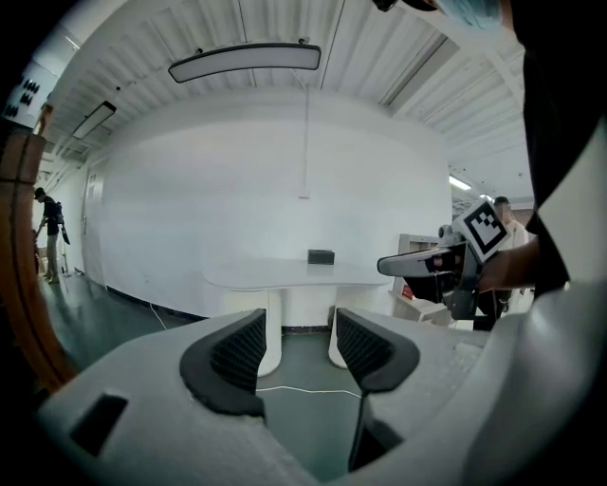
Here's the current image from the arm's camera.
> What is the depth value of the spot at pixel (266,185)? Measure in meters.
1.189 meters from the camera.
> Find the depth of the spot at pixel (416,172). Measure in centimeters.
131.0 centimeters or so.
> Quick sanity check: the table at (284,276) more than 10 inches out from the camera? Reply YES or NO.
YES
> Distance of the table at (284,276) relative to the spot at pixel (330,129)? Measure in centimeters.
142.0 centimeters
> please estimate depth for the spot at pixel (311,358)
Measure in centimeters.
Maybe 99.2 centimeters.
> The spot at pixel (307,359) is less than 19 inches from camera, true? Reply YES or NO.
NO
